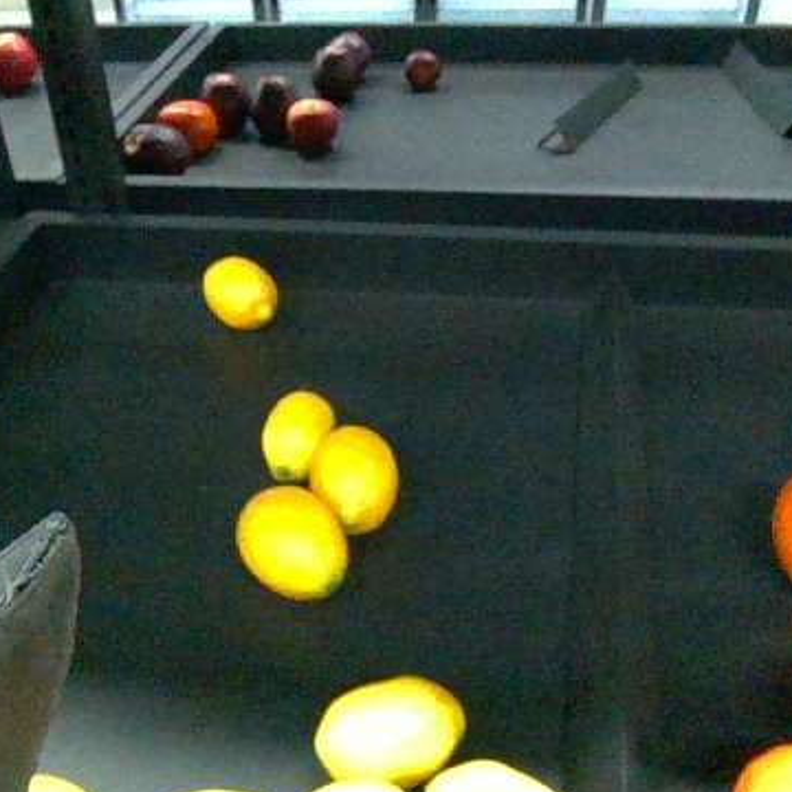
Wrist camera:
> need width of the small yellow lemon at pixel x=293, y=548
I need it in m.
roughly 0.085 m
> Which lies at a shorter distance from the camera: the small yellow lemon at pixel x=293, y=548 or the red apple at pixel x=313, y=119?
Closer: the small yellow lemon
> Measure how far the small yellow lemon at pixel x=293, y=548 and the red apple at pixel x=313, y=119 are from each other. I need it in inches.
They're about 31.9 in apart.
